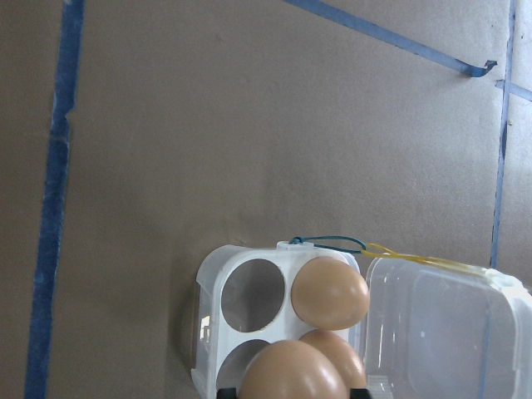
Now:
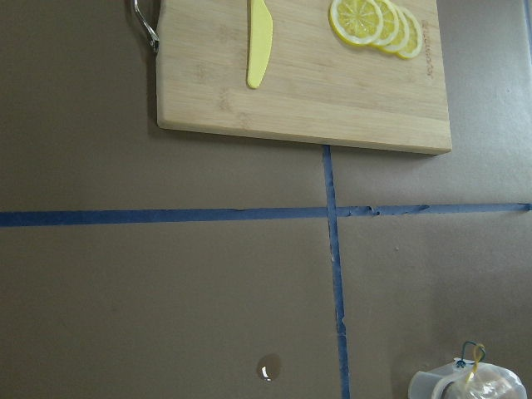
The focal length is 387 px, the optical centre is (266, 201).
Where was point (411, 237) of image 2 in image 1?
[254, 29]
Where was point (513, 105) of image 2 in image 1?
out of view
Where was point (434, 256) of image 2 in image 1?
[293, 77]
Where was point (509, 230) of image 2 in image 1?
[433, 90]
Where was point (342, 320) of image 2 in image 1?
[65, 114]
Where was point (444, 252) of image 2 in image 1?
[313, 78]
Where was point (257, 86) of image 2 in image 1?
out of view
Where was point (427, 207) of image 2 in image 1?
out of view
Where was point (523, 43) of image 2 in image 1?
out of view
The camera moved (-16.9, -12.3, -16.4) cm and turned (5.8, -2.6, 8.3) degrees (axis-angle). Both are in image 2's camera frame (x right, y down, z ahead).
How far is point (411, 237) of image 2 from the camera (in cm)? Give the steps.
In image 1: (254, 29)
Lens distortion: small
Corrected for the turn = (254, 29) rotated by (-5.8, 2.6, -8.3) degrees = (251, 76)
Shift in y = 76 - 237 = -161 px
Pixels from centre = 76 - 201 = -125 px
Depth = (focal length * move down - pixels from centre * move ahead) / shift = (387 * (-12.3) - (-125) * (-16.4)) / (-161) = (-4760.1 - 2050) / (-161) = -6810.1 / (-161) = 42.3 cm
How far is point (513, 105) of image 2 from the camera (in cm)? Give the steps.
In image 1: out of view, so can't triangulate
Depth by eye ~ 54.5 cm
